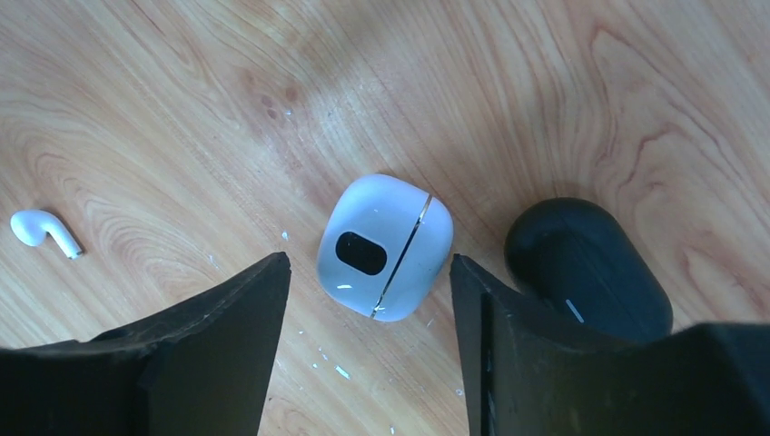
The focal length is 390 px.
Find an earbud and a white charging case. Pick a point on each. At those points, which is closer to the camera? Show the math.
Earbud: at (33, 222), depth: about 18.3 cm
White charging case: at (386, 241), depth: about 13.5 cm
Depths: 13.5 < 18.3
Closer: white charging case
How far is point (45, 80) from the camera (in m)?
0.171
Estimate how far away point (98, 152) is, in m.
0.175
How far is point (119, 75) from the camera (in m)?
0.163
